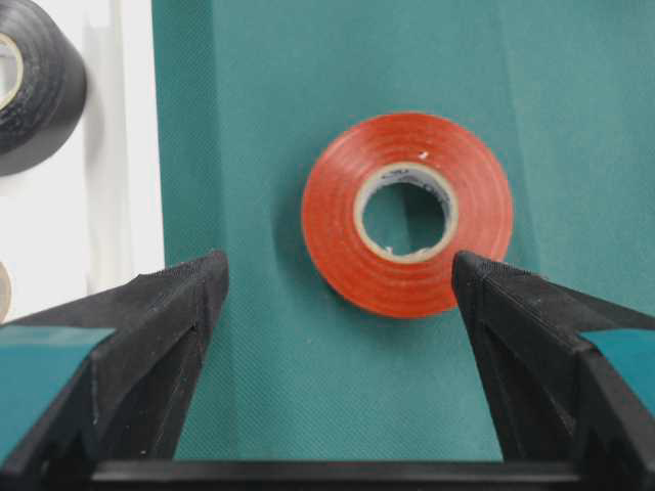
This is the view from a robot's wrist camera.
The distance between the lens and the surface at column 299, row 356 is 23.8 centimetres.
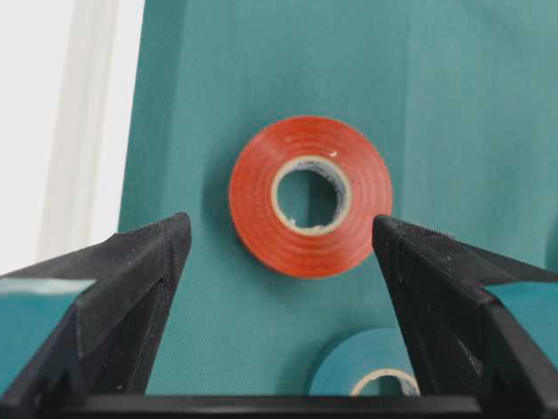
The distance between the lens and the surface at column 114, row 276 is 11.3 centimetres.
